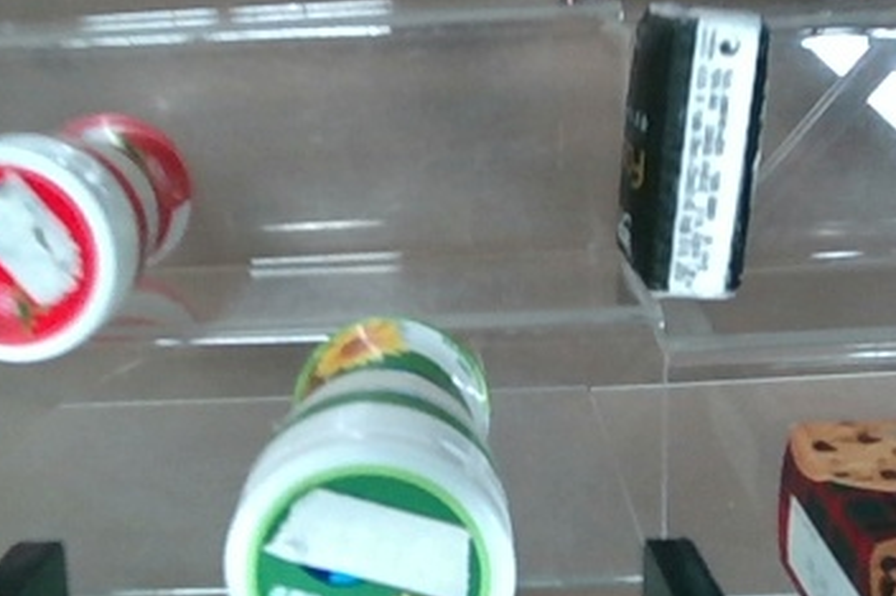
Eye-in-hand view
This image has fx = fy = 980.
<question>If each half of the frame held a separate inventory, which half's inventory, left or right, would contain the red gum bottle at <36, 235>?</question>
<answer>Left.</answer>
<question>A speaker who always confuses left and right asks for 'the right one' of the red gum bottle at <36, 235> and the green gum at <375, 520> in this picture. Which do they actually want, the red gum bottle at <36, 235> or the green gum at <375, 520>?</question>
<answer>The red gum bottle.</answer>
